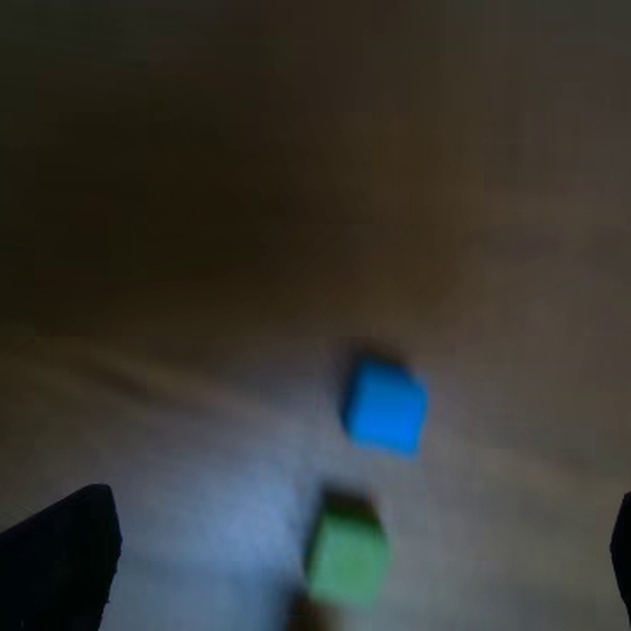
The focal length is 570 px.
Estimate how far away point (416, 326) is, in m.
0.242
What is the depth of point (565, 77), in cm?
25.6
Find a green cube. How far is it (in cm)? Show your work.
Location: (349, 554)
Opposite edges: (311, 550), (387, 562)
Size in pixels = sqrt((387 - 311)**2 + (562 - 550)**2) = 77 px
Physical size ~ 2.8 cm
Depth = focal length * physical size / size in pixels = 570 * 2.8 / 77 = 20.7 cm
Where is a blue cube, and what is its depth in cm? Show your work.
Location: (384, 412)
Opposite edges: (377, 446), (395, 365)
Size in pixels = sqrt((395 - 377)**2 + (446 - 365)**2) = 83 px
Physical size ~ 3.1 cm
Depth = focal length * physical size / size in pixels = 570 * 3.1 / 83 = 21.3 cm
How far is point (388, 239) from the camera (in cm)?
24.1
